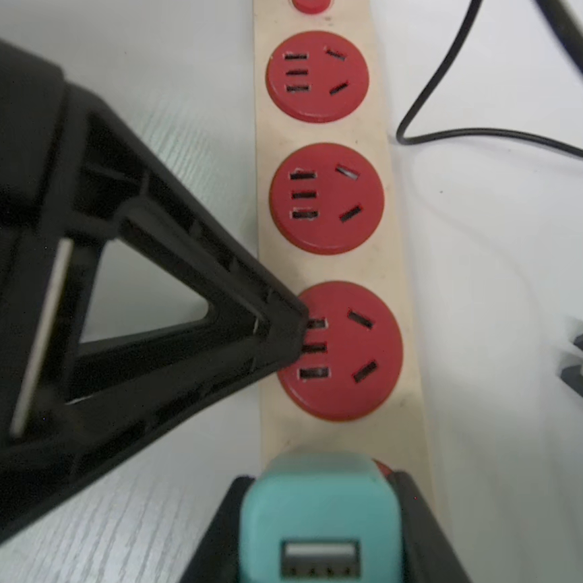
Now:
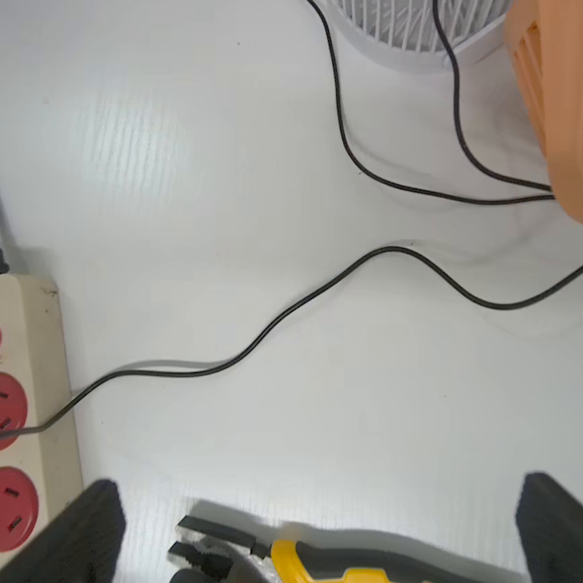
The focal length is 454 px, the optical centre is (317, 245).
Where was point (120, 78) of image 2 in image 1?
out of view
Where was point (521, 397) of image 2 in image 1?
out of view
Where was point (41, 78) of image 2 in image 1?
out of view
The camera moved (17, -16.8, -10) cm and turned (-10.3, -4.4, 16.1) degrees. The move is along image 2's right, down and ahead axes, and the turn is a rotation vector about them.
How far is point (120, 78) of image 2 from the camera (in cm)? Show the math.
Same point in image 1: out of view, so can't triangulate
Depth by eye ≈ 29.6 cm
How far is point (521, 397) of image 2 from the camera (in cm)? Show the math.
Same point in image 1: out of view, so can't triangulate
Depth by eye ≈ 24.1 cm
